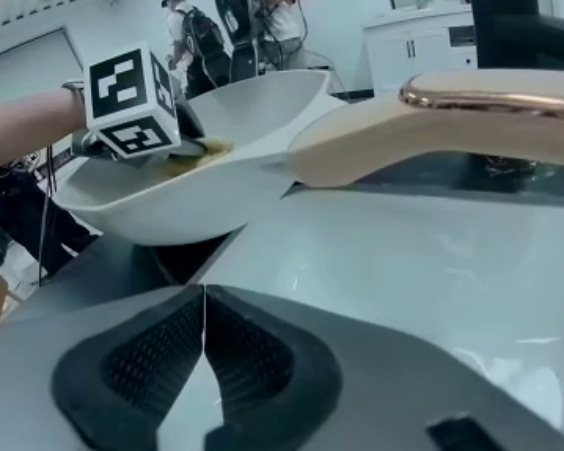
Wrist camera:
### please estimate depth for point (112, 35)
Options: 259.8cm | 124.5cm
259.8cm

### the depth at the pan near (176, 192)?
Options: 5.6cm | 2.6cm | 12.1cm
12.1cm

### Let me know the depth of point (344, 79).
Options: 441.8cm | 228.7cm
228.7cm

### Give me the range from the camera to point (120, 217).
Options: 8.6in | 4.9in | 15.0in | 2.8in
4.9in

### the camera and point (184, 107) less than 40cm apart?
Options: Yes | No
Yes

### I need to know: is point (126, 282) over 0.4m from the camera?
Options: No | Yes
No

